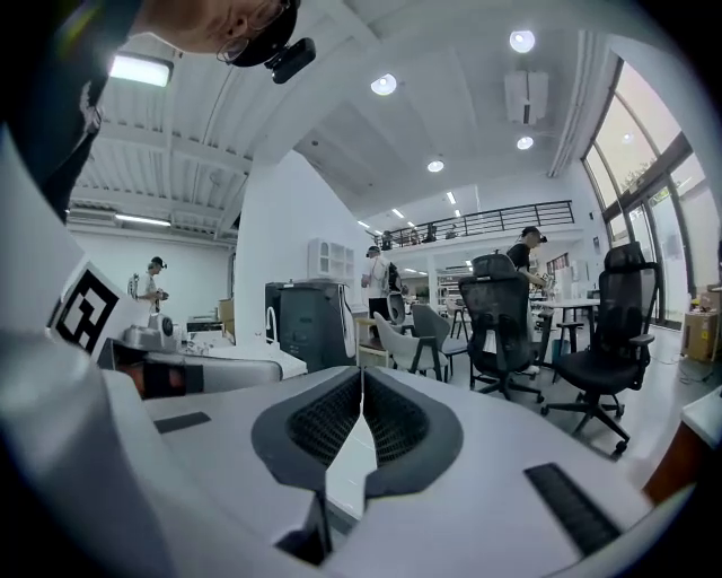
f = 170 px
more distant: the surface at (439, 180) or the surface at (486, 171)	The surface at (439, 180).
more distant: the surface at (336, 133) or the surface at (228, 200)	The surface at (336, 133).
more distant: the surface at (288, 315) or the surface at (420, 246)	The surface at (420, 246).
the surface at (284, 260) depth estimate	2.50m.
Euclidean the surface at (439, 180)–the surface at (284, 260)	5.91m.
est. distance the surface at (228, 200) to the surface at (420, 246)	5.64m.
